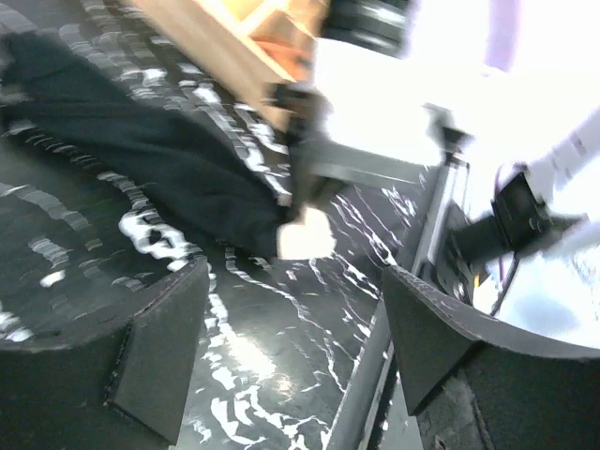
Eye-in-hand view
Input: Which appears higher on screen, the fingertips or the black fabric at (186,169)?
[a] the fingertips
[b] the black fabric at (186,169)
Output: b
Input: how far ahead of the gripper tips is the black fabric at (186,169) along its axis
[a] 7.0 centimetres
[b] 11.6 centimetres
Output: b
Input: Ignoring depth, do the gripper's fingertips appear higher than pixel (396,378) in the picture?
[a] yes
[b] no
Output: a
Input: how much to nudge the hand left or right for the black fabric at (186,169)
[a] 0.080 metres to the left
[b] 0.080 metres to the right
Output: a
